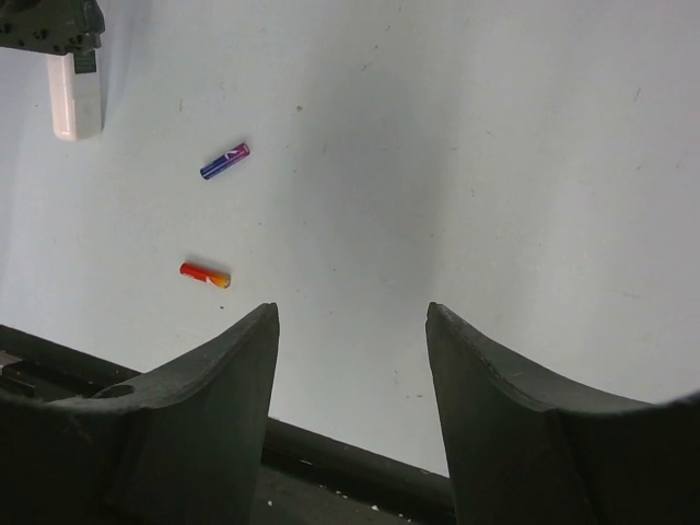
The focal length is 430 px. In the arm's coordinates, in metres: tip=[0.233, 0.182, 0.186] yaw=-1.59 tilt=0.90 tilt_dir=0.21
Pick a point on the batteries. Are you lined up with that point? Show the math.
Batteries: at (224, 161)
Where the gripper would land, going straight down: (418, 282)
Offset right in the image: about -0.151 m
Offset up in the image: about 0.095 m
Image right, in the arm's axes = (cos(yaw), sin(yaw)) = (cos(-1.59), sin(-1.59)) = (-0.019, -1.000)
Image up, in the arm's axes = (-sin(yaw), cos(yaw)) = (1.000, -0.019)
Move = offset right * image right + offset up * image up = -0.151 * (-0.019, -1.000) + 0.095 * (1.000, -0.019) = (0.098, 0.149) m
New position = tip + move = (0.233, 0.182) + (0.098, 0.149) = (0.331, 0.331) m
Length of the move = sqrt(0.098^2 + 0.149^2) = 0.178 m
Lined up (within 0.02 m)? 0.178 >= 0.02, so no
